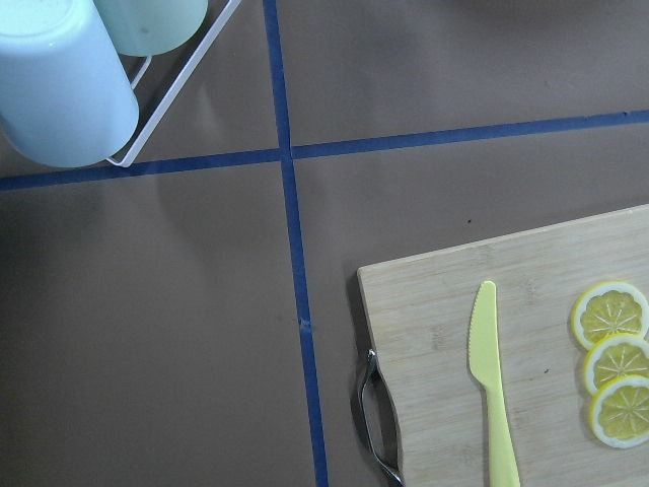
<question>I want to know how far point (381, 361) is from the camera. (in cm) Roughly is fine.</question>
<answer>36 cm</answer>
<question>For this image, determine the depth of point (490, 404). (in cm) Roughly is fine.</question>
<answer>36 cm</answer>
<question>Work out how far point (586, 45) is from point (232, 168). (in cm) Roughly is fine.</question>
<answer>29 cm</answer>
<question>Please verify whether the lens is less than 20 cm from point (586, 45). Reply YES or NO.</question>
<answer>NO</answer>
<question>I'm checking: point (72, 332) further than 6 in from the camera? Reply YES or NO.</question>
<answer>YES</answer>
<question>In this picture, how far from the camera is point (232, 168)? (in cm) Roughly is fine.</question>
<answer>36 cm</answer>
